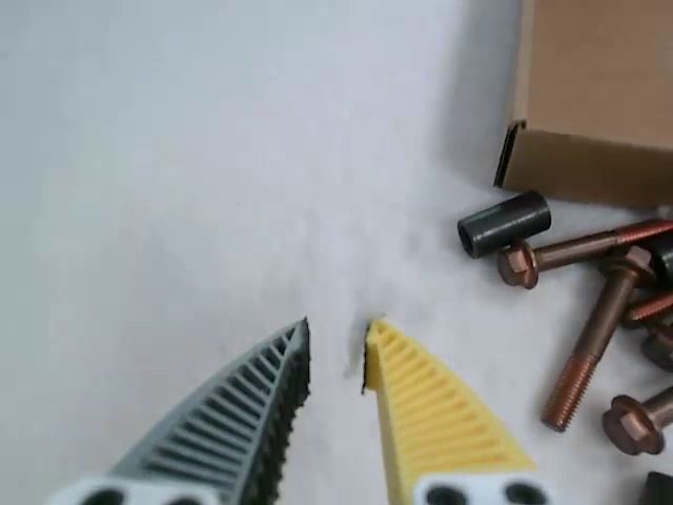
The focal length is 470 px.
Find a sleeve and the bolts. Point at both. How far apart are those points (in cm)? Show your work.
Sleeve: pixel (504, 224), depth ≈ 20.0 cm
Bolts: pixel (592, 337), depth ≈ 18.0 cm
Offset in the image plane ≈ 5.1 cm
Depth offset = 20.0 − 18.0 = 2.0 cm
Total distance = √(offset in the image plane² + depth offset²) = √(5.1² + 2.0²) = 5.5 cm
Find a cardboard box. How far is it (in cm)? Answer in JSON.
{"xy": [598, 96], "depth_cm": 23.5}
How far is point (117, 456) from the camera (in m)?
0.201
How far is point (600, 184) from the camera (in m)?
0.201
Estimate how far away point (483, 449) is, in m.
0.086
